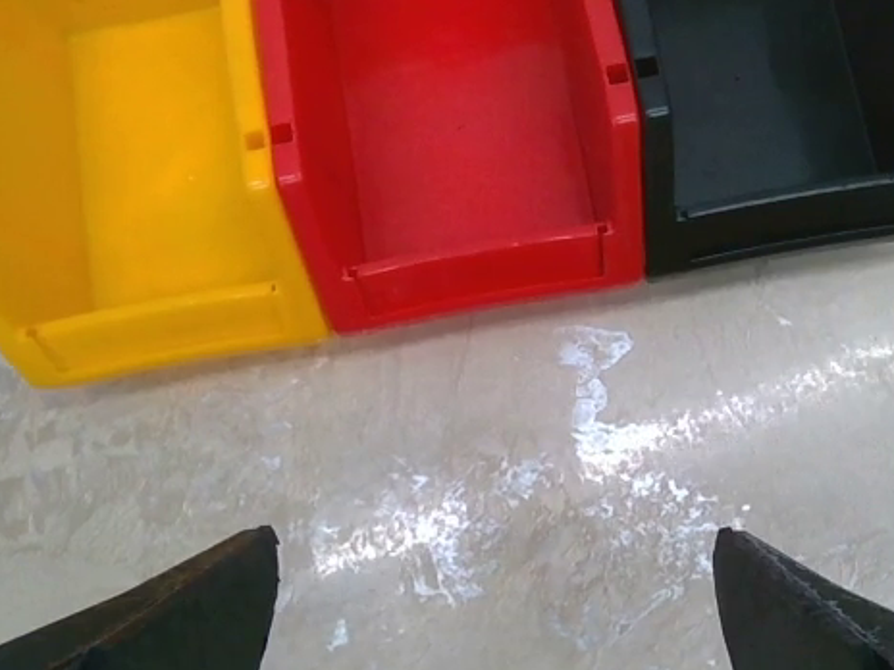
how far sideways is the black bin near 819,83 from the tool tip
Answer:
right by 133 mm
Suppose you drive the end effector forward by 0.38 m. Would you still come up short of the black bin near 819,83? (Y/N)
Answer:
N
